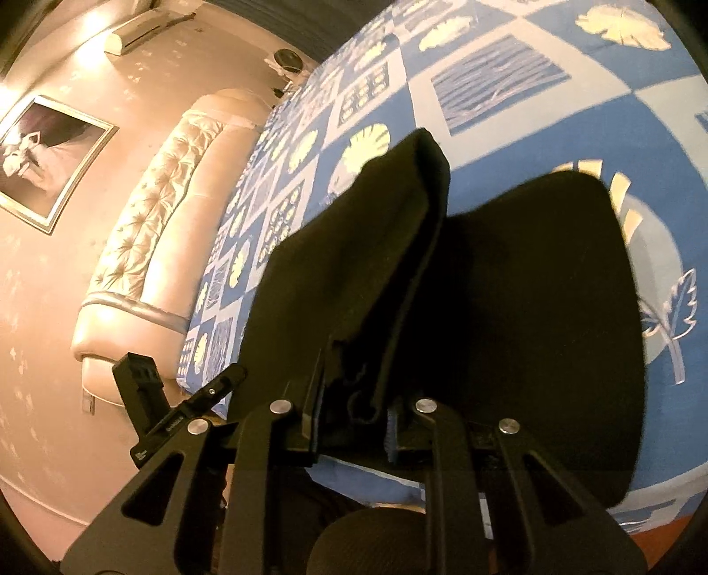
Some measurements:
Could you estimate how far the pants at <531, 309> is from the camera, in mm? 117 mm
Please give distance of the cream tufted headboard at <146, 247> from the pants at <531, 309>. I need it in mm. 1380 mm
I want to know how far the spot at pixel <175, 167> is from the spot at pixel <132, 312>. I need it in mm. 822 mm
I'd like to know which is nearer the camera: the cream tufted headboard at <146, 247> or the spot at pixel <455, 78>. The spot at pixel <455, 78>
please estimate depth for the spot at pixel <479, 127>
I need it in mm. 203 mm
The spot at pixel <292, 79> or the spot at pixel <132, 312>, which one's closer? The spot at pixel <132, 312>
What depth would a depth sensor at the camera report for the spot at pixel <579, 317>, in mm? 96 mm
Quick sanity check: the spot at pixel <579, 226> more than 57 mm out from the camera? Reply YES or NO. YES
